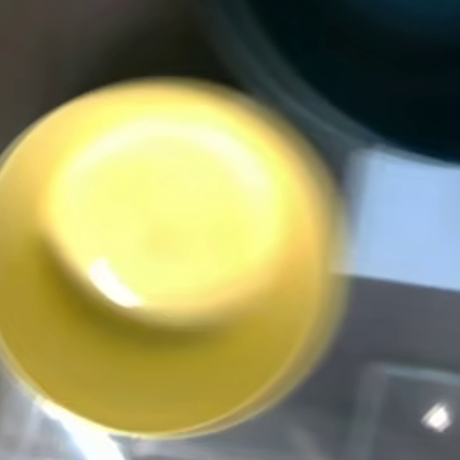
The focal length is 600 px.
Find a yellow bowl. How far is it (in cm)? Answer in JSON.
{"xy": [153, 249], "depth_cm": 24.3}
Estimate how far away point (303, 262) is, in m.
0.21
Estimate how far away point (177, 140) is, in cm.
23.4
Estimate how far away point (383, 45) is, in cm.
23.2
